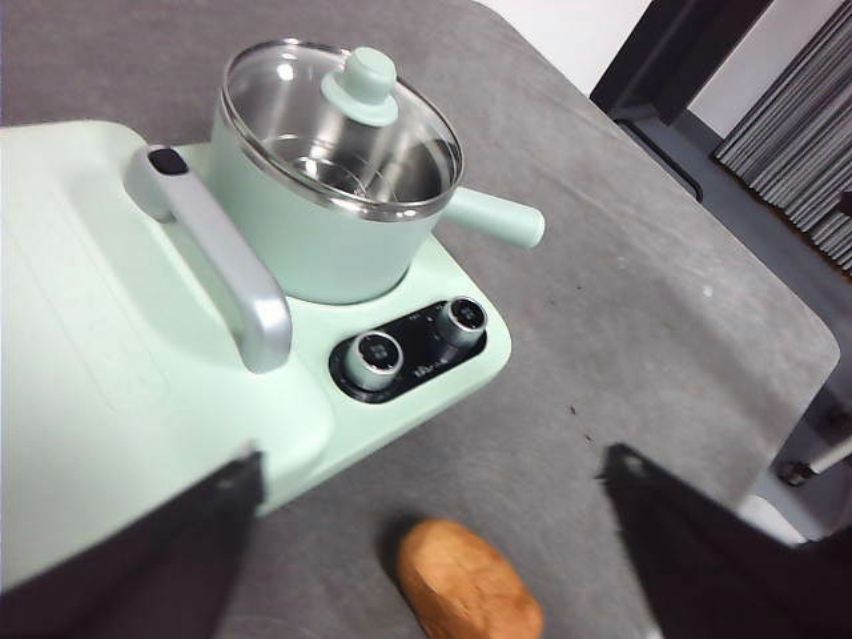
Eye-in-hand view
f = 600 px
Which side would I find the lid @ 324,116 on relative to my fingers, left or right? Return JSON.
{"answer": "left"}
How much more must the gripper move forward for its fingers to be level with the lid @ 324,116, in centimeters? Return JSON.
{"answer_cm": 29}
